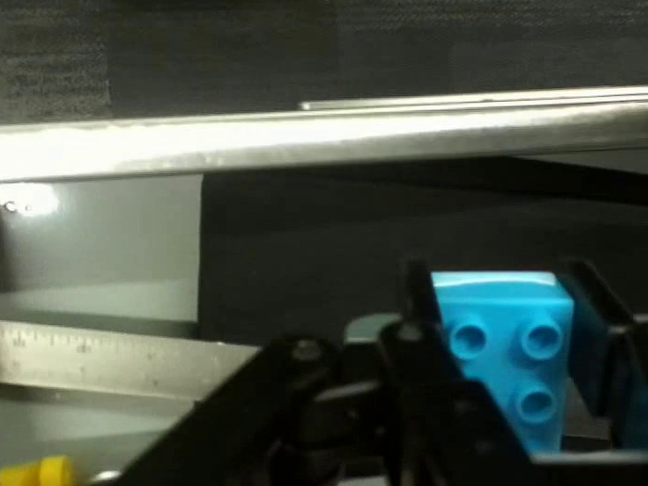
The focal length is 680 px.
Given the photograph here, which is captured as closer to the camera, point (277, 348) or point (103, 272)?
point (277, 348)

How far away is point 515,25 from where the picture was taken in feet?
3.635

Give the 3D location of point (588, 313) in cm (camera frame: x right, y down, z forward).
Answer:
(5.8, 1.5, 14.3)

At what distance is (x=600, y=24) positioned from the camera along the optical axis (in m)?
1.110

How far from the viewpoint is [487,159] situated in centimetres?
28.0

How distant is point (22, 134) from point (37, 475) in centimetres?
15.4

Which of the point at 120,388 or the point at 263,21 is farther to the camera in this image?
the point at 263,21

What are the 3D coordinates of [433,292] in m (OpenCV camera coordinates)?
(0.024, 0.011, 0.145)

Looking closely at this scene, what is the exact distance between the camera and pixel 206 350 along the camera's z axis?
304mm

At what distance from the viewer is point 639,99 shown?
0.811ft

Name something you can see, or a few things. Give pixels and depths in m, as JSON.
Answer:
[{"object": "block", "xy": [509, 336], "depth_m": 0.148}, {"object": "metal ruler", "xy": [96, 355], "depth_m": 0.306}]

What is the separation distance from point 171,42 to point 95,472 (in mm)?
887

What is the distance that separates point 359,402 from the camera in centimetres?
11.7

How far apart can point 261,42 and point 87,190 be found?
846mm

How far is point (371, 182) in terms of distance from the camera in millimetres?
284

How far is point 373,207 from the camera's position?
288 mm

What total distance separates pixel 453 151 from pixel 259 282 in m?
0.102

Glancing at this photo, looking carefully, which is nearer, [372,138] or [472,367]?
[472,367]
